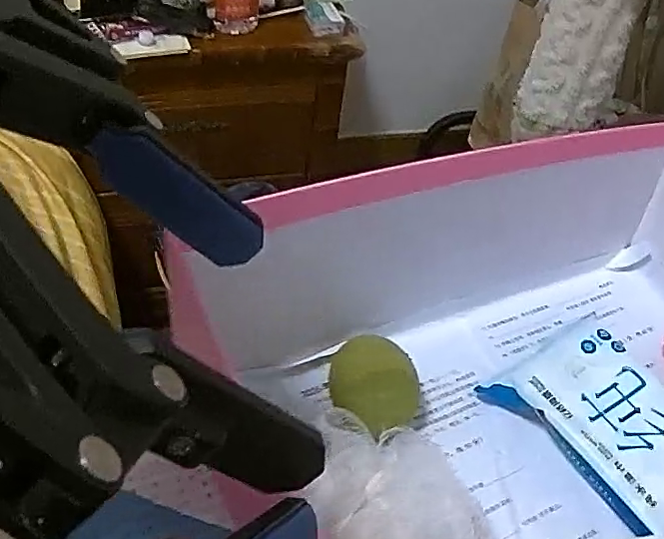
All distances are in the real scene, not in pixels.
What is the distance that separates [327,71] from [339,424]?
0.789 m

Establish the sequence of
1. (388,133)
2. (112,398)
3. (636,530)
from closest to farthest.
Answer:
(112,398) → (636,530) → (388,133)

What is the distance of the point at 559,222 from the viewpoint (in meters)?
0.376

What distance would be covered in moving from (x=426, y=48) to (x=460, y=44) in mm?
74

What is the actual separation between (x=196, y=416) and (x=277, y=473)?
0.101 ft

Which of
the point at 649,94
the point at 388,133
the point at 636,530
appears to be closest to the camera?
the point at 636,530

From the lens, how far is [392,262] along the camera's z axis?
336 mm

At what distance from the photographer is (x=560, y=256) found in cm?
39.8

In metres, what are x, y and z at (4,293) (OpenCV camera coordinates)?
(-0.050, 0.003, 0.105)

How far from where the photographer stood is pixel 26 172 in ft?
2.898

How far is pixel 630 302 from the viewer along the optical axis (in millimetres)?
409

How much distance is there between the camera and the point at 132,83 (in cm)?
94.9

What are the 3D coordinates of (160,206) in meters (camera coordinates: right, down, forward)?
(-0.045, -0.017, 0.189)

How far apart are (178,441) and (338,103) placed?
0.974 meters

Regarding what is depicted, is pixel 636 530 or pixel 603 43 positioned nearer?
pixel 636 530

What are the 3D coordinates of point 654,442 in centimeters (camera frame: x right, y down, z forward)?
(14.7, 8.0, 31.4)

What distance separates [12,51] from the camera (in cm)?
14.8

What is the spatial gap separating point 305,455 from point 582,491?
0.205m

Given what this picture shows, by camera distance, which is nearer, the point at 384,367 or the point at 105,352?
the point at 105,352

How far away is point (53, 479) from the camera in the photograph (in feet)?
0.303

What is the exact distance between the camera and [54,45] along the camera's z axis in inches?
6.78

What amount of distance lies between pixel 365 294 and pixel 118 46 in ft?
2.381

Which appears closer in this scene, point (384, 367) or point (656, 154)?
point (384, 367)
